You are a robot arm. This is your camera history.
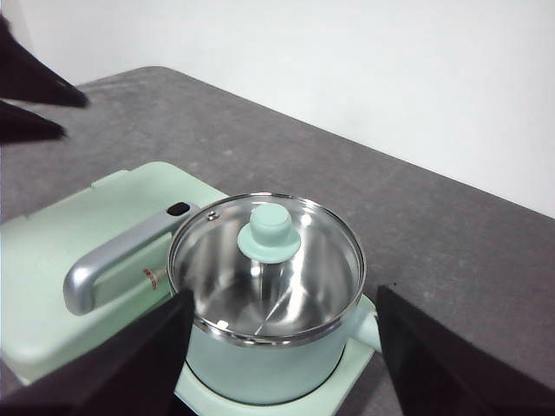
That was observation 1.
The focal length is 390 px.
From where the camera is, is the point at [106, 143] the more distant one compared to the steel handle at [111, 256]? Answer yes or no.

yes

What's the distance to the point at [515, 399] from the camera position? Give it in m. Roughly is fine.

approximately 0.07 m

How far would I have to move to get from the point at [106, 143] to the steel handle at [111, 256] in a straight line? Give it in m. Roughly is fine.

approximately 0.44 m

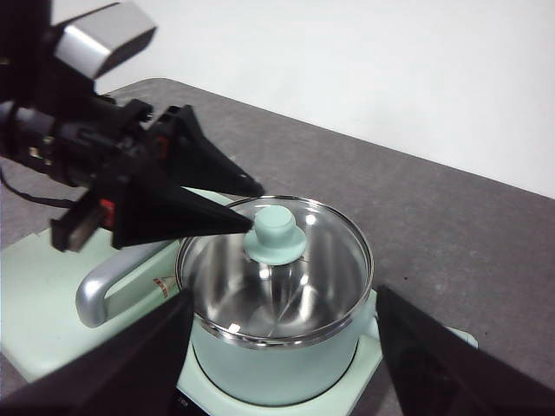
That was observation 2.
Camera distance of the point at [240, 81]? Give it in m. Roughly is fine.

approximately 0.88 m

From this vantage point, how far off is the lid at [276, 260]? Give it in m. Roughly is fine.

approximately 0.28 m

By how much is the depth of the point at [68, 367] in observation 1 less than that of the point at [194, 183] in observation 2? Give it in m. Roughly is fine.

0.22 m

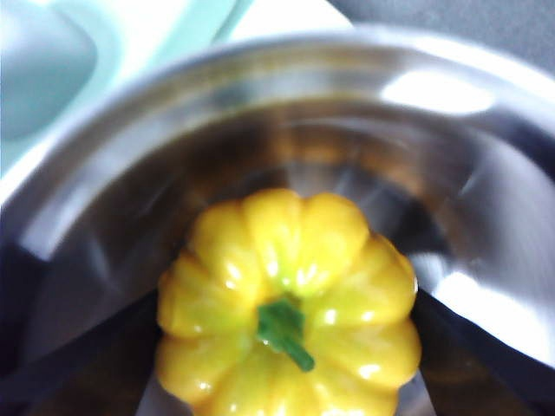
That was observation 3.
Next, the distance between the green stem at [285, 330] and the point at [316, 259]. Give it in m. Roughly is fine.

approximately 0.02 m

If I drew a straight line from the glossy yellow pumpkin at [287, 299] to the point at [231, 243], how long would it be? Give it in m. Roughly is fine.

approximately 0.02 m

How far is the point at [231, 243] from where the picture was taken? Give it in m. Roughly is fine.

approximately 0.10 m

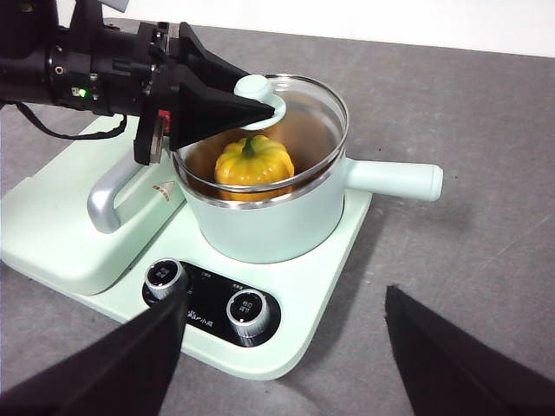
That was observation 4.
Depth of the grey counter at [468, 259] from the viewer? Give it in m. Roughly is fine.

approximately 0.40 m

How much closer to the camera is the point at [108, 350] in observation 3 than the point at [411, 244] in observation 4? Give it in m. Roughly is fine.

0.33 m

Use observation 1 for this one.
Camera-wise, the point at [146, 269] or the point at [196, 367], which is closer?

the point at [196, 367]

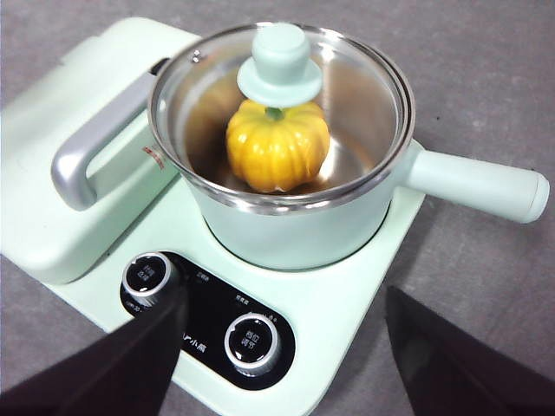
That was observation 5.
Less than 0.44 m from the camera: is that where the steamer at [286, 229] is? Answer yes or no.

yes

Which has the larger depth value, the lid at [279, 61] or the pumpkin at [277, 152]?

the pumpkin

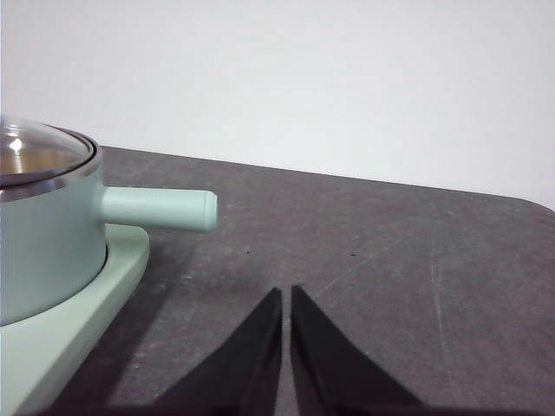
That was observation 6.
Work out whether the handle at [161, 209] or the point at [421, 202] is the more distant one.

the point at [421, 202]

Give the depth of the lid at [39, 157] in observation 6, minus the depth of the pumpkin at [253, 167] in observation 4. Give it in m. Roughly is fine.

-0.06 m

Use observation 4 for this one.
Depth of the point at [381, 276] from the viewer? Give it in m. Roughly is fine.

approximately 0.40 m

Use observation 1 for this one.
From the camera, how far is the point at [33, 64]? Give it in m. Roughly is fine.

approximately 0.25 m

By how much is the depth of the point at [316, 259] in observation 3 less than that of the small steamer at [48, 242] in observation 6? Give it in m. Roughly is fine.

0.14 m

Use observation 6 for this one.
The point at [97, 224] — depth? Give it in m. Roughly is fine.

approximately 0.27 m

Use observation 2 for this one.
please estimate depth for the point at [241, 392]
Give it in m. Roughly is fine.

approximately 0.30 m

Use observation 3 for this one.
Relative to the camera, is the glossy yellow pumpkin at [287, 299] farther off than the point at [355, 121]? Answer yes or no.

no

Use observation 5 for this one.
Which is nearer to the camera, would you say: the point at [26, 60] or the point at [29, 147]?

the point at [29, 147]

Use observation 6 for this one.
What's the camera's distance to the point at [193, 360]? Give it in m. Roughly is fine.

approximately 0.30 m

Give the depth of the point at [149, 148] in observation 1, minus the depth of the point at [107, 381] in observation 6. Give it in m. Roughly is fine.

0.43 m

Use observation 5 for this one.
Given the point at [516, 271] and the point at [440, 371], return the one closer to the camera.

the point at [440, 371]

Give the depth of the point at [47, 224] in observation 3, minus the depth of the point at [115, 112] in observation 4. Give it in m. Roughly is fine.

-0.19 m

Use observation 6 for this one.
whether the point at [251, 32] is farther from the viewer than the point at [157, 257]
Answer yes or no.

yes

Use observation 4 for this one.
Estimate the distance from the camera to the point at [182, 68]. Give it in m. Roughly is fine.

approximately 0.27 m

